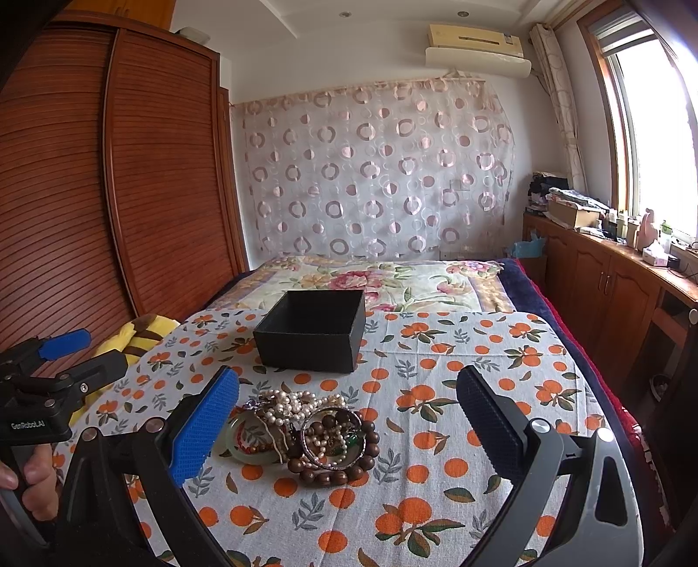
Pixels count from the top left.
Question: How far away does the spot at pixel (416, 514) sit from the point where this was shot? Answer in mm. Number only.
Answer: 149

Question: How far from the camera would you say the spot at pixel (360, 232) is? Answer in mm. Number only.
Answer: 2192

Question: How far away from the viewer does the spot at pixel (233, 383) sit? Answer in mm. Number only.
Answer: 104

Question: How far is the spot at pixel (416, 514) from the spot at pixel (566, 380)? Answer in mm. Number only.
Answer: 243

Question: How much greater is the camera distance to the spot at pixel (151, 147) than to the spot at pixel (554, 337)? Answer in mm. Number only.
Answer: 424

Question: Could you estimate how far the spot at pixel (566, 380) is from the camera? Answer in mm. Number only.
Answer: 237

